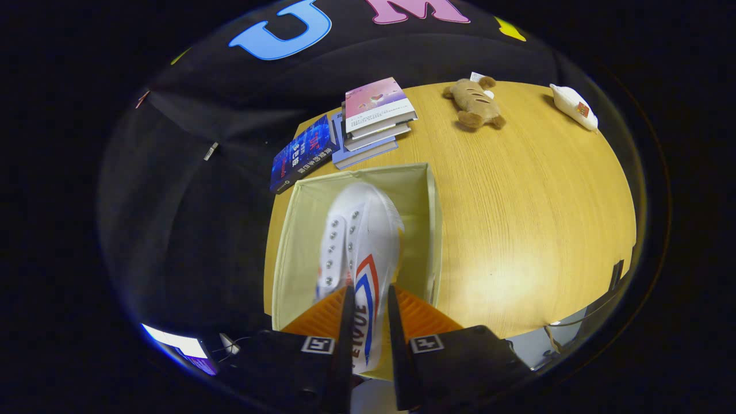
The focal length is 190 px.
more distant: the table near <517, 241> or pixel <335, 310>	the table near <517, 241>
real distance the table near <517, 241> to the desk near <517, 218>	4.8 centimeters
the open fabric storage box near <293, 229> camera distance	25.2 centimeters
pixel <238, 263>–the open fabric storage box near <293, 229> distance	69.5 centimeters
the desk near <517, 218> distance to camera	26.5 centimeters
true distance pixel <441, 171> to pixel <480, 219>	13.8 centimeters
